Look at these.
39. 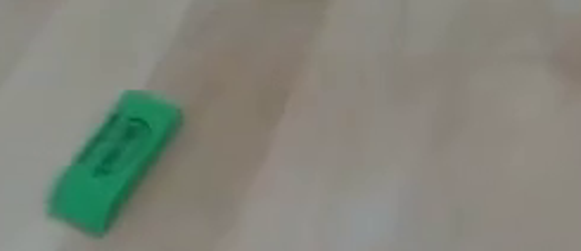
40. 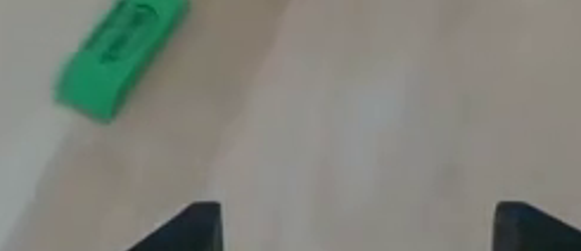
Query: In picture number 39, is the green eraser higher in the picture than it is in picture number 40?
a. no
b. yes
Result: a
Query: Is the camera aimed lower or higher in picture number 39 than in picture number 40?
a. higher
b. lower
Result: a
